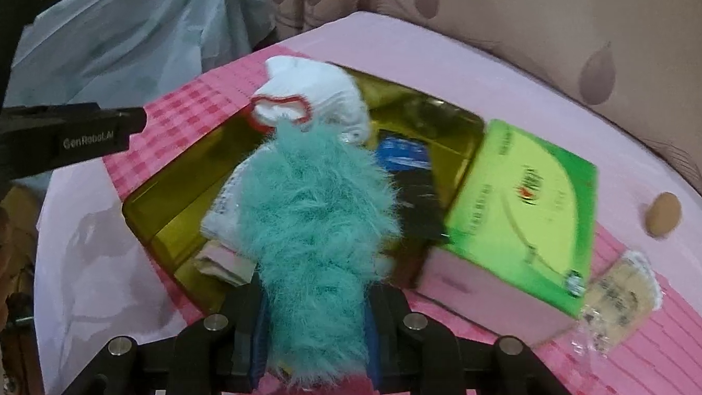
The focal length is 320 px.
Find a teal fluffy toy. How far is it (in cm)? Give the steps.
Pixel: (315, 214)
Edge pixels: (246, 253), (378, 253)
Span in the image = 378 − 246 = 132 px
Physical span ≈ 4.7 cm
Depth = focal length × physical span / span in the image = 320 × 4.7 / 132 = 11.4 cm
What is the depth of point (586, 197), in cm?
15.5
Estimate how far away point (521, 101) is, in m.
0.332
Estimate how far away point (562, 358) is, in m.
0.141
